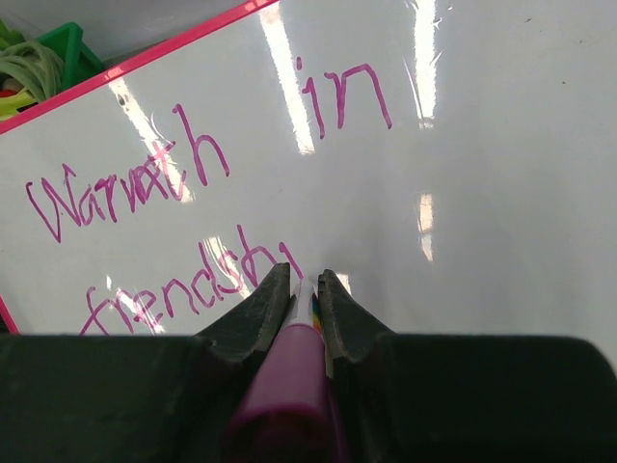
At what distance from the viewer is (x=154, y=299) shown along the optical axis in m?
0.229

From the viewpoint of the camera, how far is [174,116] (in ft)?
0.665

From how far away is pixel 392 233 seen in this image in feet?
0.641

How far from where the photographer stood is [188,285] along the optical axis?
22.3 centimetres

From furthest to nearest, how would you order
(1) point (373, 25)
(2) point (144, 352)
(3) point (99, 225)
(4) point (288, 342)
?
(3) point (99, 225), (1) point (373, 25), (4) point (288, 342), (2) point (144, 352)

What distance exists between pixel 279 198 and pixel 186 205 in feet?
0.178

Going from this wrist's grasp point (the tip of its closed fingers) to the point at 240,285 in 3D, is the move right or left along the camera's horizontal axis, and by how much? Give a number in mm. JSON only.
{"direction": "left", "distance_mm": 37}

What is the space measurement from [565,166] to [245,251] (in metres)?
0.166

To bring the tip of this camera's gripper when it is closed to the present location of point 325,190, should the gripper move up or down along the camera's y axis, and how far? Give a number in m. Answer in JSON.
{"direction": "up", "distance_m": 0.039}

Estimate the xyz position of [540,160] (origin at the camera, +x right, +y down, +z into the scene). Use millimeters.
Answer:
(109, -33, 177)

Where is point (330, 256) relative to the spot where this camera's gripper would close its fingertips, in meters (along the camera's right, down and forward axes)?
(0.014, -0.005, 0.054)

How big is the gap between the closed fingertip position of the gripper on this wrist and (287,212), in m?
0.061

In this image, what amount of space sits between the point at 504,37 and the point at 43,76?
0.497 m

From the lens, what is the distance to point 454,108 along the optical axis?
0.587 feet

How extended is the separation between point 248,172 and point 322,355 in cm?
13.9

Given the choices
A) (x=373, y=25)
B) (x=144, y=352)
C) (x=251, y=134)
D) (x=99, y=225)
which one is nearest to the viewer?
(x=144, y=352)

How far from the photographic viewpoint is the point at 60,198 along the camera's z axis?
0.225m

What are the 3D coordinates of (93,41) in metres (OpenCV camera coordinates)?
(-0.332, -0.289, 0.571)

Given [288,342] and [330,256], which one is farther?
[330,256]

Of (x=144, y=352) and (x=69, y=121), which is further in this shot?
(x=69, y=121)

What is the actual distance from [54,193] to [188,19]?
0.424 metres

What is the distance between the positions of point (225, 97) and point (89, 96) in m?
0.080

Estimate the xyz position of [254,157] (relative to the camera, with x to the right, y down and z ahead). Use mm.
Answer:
(-29, -39, 200)

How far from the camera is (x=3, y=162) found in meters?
0.226

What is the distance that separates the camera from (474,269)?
192 mm

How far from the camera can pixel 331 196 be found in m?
0.197
